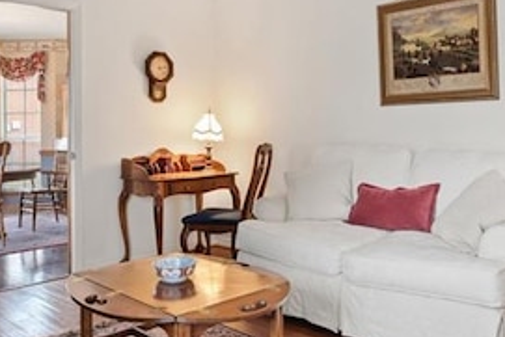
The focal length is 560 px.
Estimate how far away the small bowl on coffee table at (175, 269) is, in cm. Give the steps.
Edge pixels: (154, 266), (195, 266)
True span ≈ 18.4 cm
Apparent span = 195 - 154 = 41 px
Depth = focal length * true span / apparent span = 560 * 18.4 / 41 = 251.3 cm
